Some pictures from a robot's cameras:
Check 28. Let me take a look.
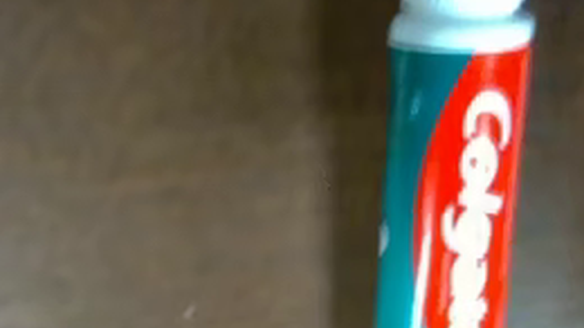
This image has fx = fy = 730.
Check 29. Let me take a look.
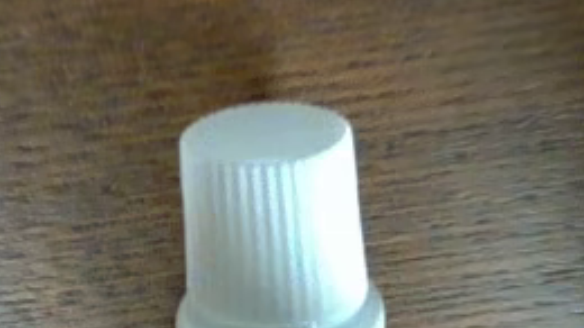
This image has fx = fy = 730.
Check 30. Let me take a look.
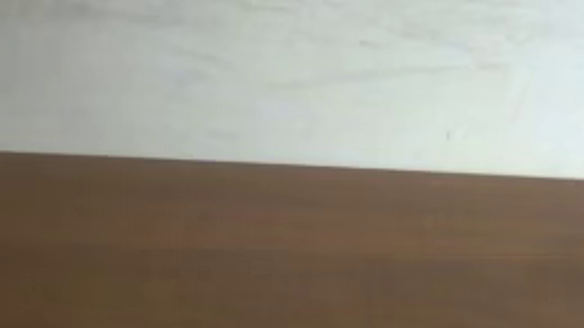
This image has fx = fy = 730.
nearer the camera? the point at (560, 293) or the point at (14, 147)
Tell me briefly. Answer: The point at (560, 293), it seems.
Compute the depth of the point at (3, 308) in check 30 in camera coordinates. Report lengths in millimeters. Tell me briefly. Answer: About 420 millimetres.
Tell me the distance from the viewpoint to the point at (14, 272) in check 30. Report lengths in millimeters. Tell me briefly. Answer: About 457 millimetres.
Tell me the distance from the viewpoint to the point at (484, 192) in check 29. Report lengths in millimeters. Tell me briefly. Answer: Estimated at 85 millimetres.
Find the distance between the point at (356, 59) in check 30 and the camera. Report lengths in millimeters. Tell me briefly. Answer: Looks like 601 millimetres.
